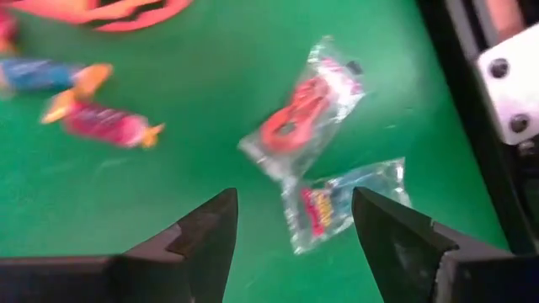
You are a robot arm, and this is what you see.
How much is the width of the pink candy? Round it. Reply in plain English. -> Best guess: 0.02 metres.
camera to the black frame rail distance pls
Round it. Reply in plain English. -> 0.15 metres.
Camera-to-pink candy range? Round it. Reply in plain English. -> About 0.14 metres from the camera.
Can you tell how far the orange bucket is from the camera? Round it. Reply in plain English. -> That's 0.14 metres.
